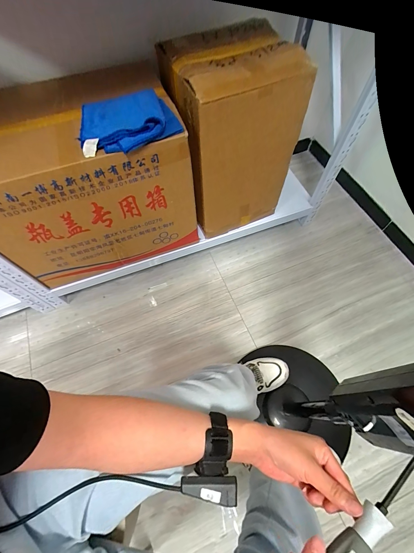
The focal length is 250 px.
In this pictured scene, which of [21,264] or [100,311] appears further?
[100,311]

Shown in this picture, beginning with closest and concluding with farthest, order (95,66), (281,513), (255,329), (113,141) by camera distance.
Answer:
1. (281,513)
2. (113,141)
3. (95,66)
4. (255,329)

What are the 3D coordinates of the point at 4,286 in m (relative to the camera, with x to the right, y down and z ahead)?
(-0.672, 0.035, 0.841)

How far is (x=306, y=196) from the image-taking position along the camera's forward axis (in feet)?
3.664

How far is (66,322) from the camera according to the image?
1.029 meters

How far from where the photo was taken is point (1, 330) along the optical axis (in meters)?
1.032

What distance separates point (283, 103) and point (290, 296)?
0.687m

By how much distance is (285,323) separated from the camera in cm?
100.6

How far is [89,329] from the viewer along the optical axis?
1.013m

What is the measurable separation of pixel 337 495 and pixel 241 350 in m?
0.676

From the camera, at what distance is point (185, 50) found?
610 mm

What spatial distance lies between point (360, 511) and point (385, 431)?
0.105 meters

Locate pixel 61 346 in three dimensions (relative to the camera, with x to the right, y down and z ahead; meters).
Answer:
(-0.564, 0.272, 0.982)

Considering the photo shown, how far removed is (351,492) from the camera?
28.7 centimetres

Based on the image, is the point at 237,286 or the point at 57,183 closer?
the point at 57,183

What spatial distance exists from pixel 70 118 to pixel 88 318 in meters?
0.705

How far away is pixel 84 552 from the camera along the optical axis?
325 mm

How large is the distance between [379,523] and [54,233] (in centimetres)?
85.3

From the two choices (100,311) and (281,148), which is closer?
(281,148)

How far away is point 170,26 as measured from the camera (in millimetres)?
637

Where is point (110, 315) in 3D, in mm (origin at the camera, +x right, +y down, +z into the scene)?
(-393, 160, 1033)

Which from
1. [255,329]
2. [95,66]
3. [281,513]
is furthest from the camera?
[255,329]

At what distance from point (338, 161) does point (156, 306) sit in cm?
87.2
